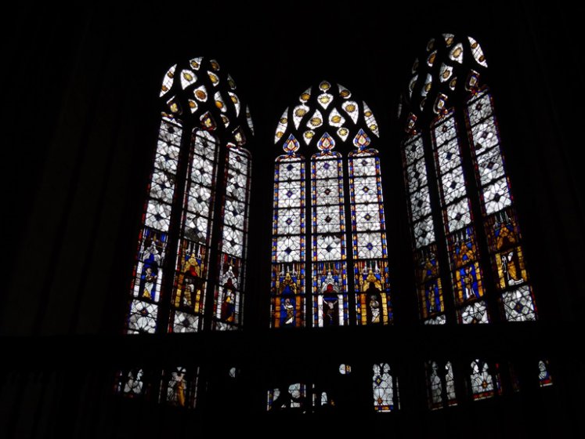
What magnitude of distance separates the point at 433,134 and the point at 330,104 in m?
2.15

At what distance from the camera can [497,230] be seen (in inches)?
341

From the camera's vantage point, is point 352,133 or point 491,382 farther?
point 352,133

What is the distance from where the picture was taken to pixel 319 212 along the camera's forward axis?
34.4 feet

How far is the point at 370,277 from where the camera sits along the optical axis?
380 inches

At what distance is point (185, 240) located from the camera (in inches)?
377

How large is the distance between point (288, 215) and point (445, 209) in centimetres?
236

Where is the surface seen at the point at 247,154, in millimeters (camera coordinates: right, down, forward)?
(-712, -1031, 11156)

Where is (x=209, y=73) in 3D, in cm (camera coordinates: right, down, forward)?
(-137, -242, 1156)

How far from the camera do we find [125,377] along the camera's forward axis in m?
5.98

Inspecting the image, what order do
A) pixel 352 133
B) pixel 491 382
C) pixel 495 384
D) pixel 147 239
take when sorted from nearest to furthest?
1. pixel 495 384
2. pixel 491 382
3. pixel 147 239
4. pixel 352 133

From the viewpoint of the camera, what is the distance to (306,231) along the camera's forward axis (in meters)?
10.3

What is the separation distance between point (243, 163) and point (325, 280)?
246cm

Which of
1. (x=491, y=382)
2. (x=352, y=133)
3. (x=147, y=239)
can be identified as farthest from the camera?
(x=352, y=133)

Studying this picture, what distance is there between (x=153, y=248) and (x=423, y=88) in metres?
4.91

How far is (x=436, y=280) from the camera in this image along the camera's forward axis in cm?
911

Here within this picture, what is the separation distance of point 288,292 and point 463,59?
4385mm

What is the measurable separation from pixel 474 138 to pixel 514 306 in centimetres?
269

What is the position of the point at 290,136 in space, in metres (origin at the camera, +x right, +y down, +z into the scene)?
(-0.04, -1.37, 11.48)

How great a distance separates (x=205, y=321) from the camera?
9054 mm

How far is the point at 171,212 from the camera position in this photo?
9.71m

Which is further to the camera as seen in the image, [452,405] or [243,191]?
[243,191]

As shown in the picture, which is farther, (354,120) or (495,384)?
(354,120)
